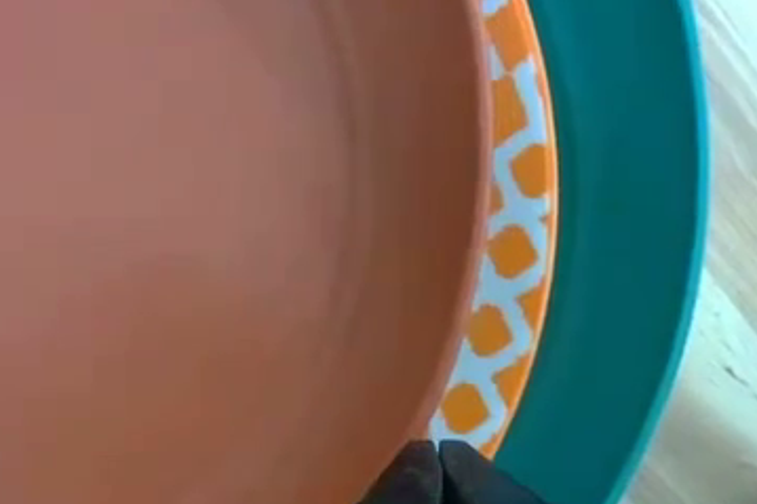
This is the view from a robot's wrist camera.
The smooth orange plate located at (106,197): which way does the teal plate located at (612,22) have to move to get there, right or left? Left.
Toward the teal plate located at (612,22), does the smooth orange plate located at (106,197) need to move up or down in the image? Up.
